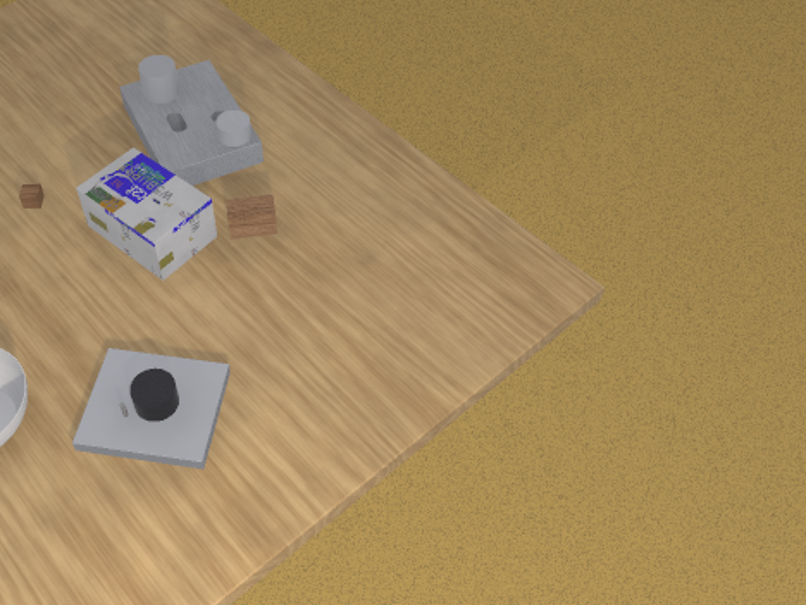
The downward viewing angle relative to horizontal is 53 deg.
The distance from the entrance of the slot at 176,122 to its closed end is 2.8 centimetres.
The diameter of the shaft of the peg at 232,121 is 4.5 centimetres.
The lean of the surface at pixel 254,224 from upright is 1 deg.
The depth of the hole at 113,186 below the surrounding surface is 0.5 centimetres.
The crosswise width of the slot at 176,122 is 2.1 centimetres.
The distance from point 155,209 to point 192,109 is 22.2 centimetres.
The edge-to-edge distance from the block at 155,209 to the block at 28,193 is 7.3 centimetres.
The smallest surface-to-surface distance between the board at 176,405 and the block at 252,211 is 19.3 centimetres.
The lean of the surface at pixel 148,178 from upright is 90 deg.
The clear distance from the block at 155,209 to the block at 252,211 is 1.6 centimetres.
